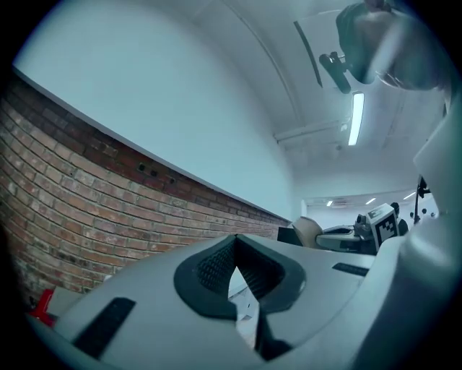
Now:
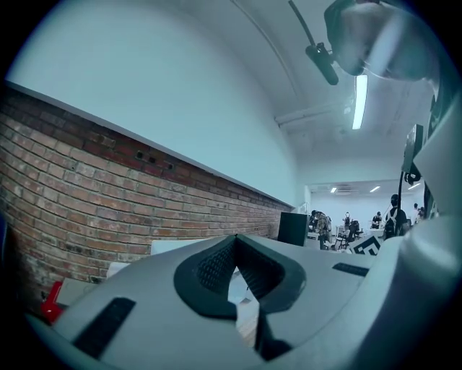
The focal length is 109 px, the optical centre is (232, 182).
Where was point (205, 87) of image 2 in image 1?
[210, 103]
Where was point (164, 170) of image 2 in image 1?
[165, 185]
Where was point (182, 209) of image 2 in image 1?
[181, 224]
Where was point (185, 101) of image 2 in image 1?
[191, 116]
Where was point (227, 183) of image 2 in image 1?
[226, 199]
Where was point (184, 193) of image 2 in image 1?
[184, 208]
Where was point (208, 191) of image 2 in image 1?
[208, 207]
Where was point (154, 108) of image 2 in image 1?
[160, 121]
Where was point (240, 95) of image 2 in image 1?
[243, 111]
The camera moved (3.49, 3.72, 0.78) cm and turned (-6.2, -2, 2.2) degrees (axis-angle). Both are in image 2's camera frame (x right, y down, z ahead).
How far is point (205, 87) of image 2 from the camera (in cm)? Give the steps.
Match in image 1: (210, 103)
Lens distortion: too large to triangulate
Estimated depth ≈ 66.8 cm
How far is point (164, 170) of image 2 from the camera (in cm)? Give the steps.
Match in image 1: (165, 185)
Lens distortion: too large to triangulate
Estimated depth ≈ 60.8 cm
